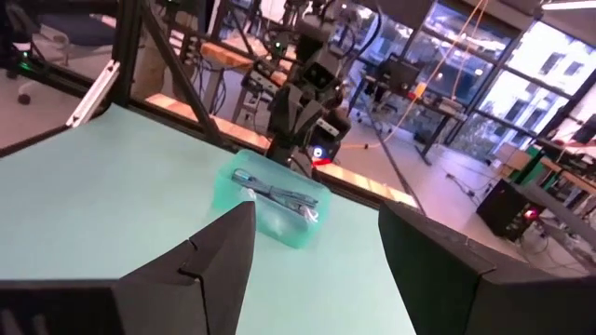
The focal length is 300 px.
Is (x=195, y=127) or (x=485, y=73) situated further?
(x=485, y=73)

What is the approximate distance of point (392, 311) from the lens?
0.444 m

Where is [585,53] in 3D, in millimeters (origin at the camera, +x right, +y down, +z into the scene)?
(3666, -1401, 3790)

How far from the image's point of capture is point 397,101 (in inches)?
152.91

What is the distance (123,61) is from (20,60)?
228 mm

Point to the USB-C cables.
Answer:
[278,197]

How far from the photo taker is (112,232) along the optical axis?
37.6cm

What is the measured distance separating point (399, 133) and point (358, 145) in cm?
101.8

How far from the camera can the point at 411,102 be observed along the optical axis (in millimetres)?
3683

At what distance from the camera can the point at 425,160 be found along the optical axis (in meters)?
3.981

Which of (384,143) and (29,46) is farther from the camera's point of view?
(384,143)

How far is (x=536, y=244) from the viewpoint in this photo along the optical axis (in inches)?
113.89

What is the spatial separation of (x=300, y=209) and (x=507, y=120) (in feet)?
15.745

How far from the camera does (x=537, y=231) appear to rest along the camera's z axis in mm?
3030

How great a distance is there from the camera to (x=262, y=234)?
0.480 meters

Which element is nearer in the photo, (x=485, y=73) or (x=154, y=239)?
(x=154, y=239)

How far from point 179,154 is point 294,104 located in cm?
25.8

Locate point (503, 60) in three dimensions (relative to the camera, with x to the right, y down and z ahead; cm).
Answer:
(268.3, -133.7, 386.6)
